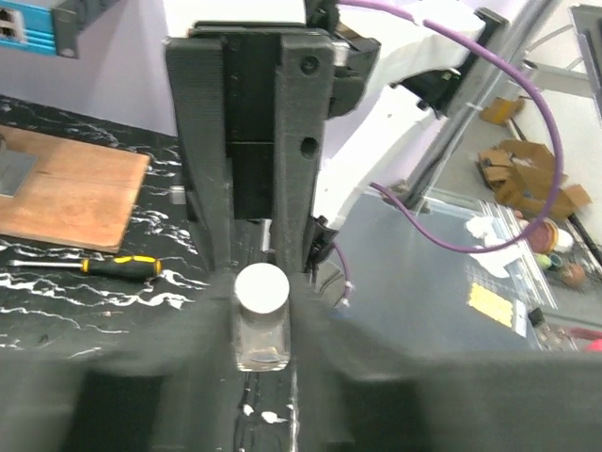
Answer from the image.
Could you check if pixel <320, 118> is closer to the camera than 9.8 inches? Yes or no? yes
Is pixel <84, 382> farther from the camera than pixel <128, 262>? Yes or no? no
Need depth of pixel <599, 280> from the camera. In inches, please. 94.5
Which one is more in the foreground, pixel <251, 196> or pixel <382, 49>? pixel <251, 196>
Need depth of pixel <345, 364> from the camera. In inches, please. 2.5
